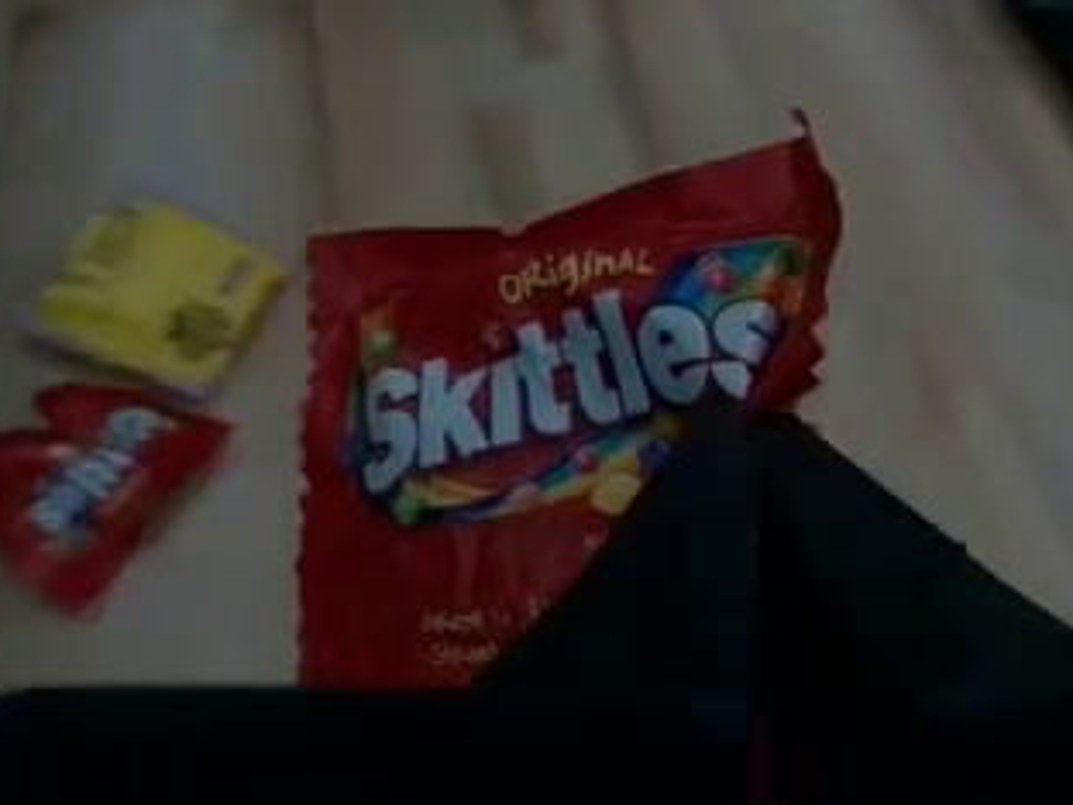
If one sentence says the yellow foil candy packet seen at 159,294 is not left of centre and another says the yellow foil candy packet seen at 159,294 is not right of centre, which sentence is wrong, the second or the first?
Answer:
the first
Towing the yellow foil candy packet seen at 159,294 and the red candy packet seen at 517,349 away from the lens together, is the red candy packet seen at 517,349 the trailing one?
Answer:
yes
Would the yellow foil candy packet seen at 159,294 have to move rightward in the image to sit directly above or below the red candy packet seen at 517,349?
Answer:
yes
